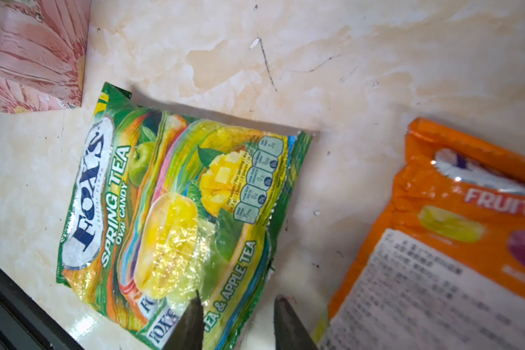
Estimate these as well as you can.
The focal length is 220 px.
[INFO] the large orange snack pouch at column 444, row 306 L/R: right
